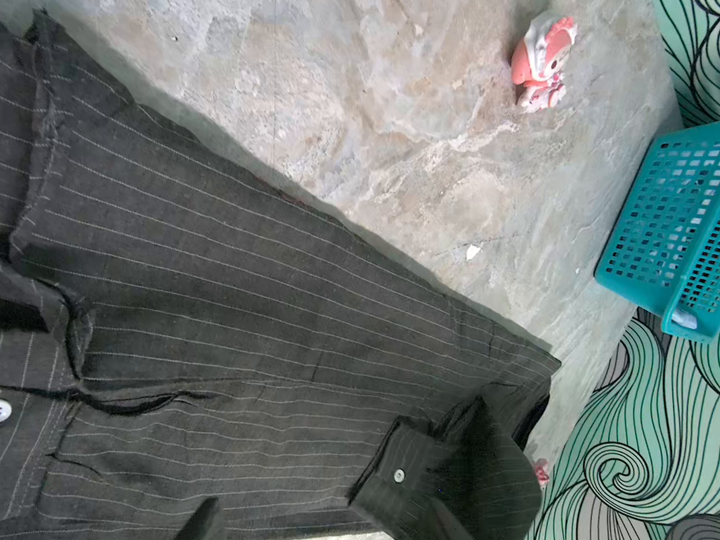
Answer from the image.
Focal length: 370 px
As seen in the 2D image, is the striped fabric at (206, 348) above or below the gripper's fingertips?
above
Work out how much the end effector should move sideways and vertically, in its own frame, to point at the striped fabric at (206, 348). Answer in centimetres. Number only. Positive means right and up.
[-6.9, -3.8]
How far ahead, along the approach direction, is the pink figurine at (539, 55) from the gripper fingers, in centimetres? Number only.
26.2
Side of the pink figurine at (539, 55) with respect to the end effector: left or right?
right
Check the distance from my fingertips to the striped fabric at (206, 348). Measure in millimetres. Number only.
153
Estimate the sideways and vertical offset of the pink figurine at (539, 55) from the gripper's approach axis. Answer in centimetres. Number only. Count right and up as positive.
[16.7, 11.8]
